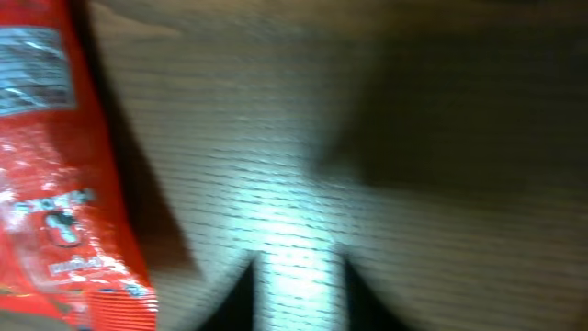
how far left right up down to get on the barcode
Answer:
Left: 9.8 cm and up: 5.4 cm
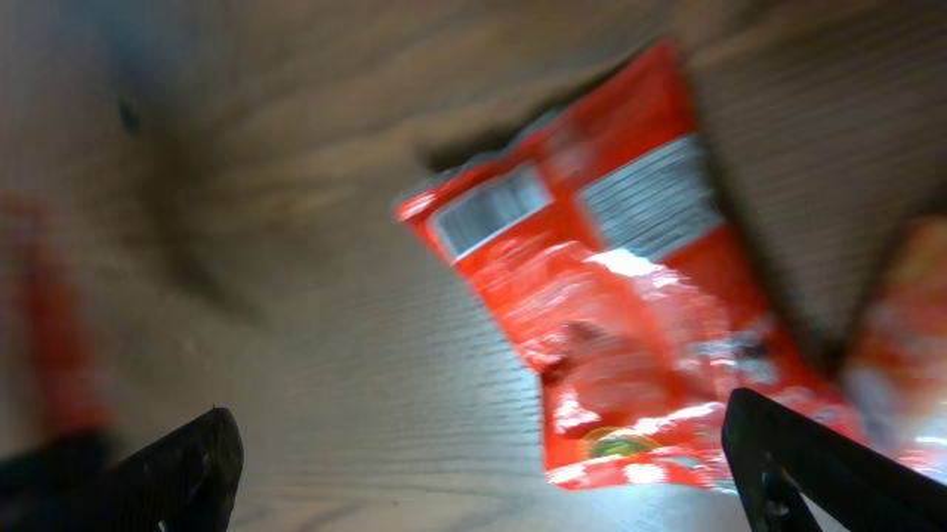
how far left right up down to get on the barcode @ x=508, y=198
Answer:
Right: 1.3 cm and up: 2.2 cm
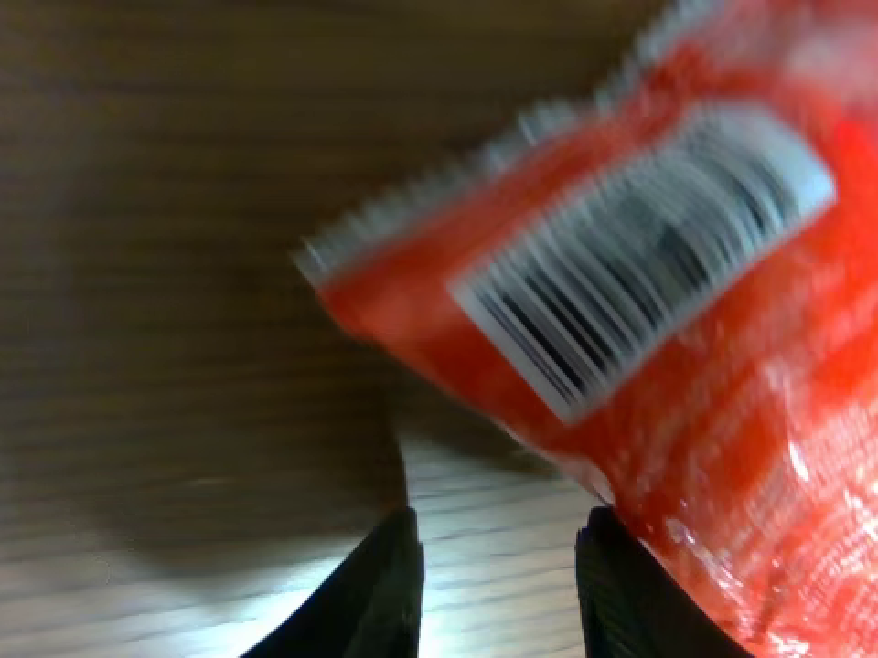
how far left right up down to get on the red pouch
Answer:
Right: 2.9 cm and up: 4.6 cm
